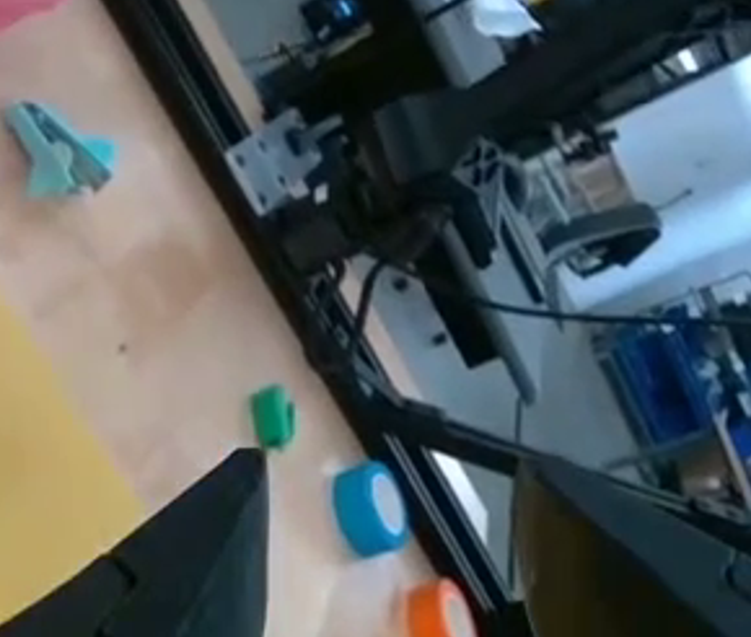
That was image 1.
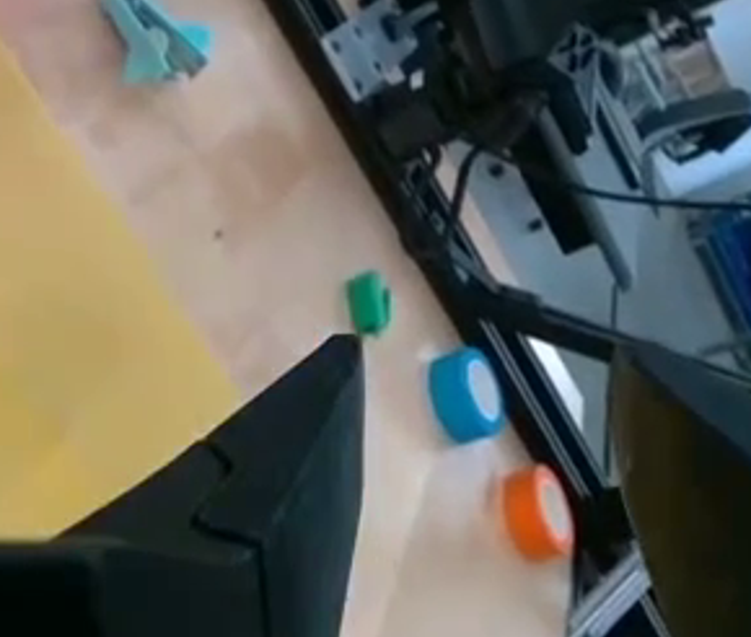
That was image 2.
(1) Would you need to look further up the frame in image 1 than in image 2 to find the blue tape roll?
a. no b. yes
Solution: a. no
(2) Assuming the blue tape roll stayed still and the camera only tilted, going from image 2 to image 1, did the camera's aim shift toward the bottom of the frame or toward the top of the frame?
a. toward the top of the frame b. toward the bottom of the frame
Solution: a. toward the top of the frame
